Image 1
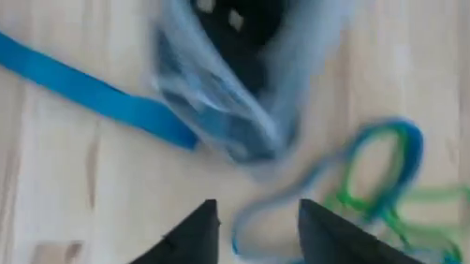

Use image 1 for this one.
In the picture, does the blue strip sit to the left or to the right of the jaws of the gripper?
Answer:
left
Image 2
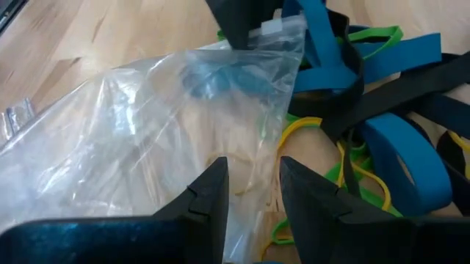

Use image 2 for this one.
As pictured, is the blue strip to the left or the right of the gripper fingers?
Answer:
right
